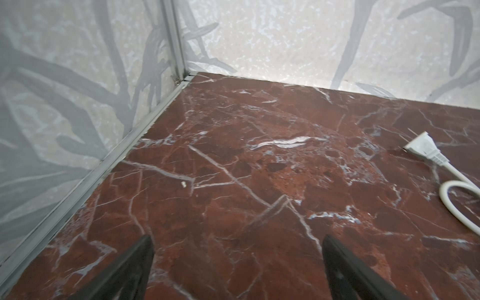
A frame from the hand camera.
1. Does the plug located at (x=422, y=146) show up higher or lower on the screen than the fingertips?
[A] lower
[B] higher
[B]
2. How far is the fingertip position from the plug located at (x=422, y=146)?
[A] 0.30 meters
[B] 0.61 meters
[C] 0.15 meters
[A]
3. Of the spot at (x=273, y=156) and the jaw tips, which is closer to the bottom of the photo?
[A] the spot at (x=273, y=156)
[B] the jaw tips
[B]
